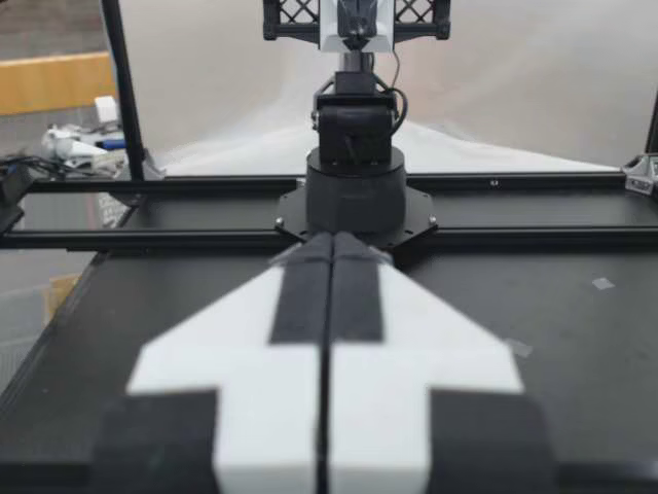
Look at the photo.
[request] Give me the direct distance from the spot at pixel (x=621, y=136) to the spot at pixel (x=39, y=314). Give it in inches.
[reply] about 36 in
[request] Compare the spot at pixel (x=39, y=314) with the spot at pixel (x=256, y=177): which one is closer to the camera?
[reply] the spot at pixel (x=39, y=314)
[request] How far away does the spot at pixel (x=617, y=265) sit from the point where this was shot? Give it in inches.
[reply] about 31 in
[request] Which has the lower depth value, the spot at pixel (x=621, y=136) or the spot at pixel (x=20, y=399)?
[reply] the spot at pixel (x=20, y=399)
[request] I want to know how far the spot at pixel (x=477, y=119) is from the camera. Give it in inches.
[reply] about 46 in
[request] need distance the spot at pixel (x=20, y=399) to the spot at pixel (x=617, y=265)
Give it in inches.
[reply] about 26 in
